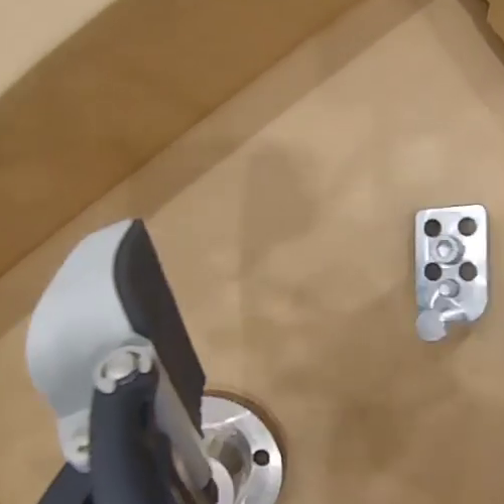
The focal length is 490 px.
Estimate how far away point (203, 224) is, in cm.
19.5
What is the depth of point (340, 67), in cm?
19.7
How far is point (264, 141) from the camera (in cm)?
19.6
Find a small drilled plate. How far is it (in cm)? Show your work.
Pixel: (452, 271)
Opposite edges: (450, 207), (452, 329)
Size in the image = sqrt((452 - 450)^2 + (329 - 207)^2) = 122 px
Actual size ≈ 4.7 cm
Depth = focal length * actual size / size in the image = 490 * 4.7 / 122 = 18.9 cm
